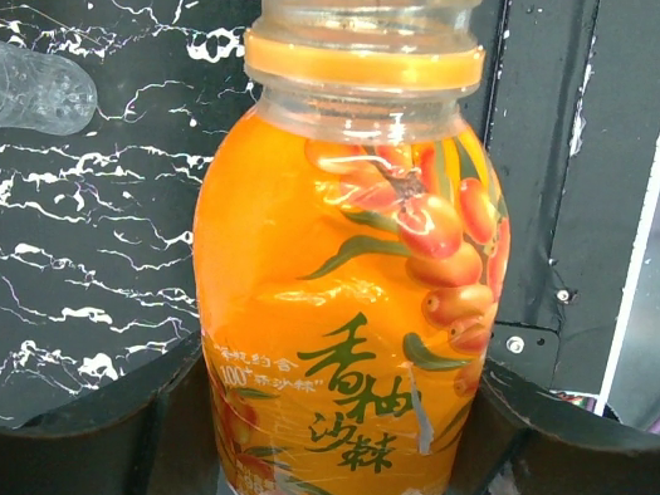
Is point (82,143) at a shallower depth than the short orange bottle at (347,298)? No
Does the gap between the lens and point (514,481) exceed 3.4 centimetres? Yes
